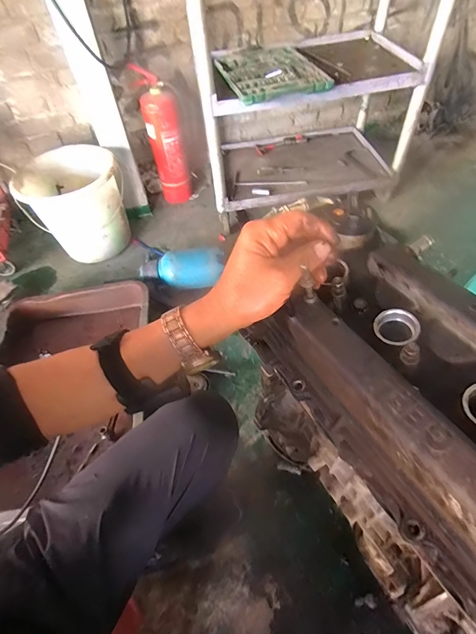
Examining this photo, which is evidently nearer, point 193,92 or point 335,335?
point 335,335

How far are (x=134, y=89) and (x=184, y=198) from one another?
42.0 centimetres

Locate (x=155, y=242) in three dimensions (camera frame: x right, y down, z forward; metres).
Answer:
(-0.324, -0.294, 1.337)

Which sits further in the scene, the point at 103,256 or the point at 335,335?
the point at 103,256

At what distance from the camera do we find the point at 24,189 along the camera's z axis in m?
1.114

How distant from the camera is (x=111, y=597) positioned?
1.285 feet

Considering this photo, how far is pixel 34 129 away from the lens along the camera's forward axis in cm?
124.0

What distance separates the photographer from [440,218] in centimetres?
129.3

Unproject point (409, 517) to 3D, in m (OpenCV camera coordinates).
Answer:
(0.131, 0.154, 0.261)

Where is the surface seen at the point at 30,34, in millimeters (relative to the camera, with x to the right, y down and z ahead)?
(-644, -877, 1056)

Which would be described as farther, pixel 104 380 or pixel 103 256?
pixel 103 256

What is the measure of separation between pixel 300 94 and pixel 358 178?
1.439ft

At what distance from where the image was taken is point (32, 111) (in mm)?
1197

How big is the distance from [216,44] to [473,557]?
5.137 ft

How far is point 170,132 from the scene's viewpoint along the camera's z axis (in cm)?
123.4

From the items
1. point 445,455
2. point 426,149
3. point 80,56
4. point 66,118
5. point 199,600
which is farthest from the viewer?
point 426,149

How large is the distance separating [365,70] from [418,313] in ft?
4.070

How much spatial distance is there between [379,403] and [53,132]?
1.489 metres

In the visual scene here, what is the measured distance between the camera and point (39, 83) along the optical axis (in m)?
1.143

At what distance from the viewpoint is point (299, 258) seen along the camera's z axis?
0.278m

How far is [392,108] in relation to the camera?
152.4 centimetres

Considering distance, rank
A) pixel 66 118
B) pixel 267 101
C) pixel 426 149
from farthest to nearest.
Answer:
1. pixel 426 149
2. pixel 66 118
3. pixel 267 101

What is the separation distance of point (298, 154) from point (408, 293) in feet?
3.992
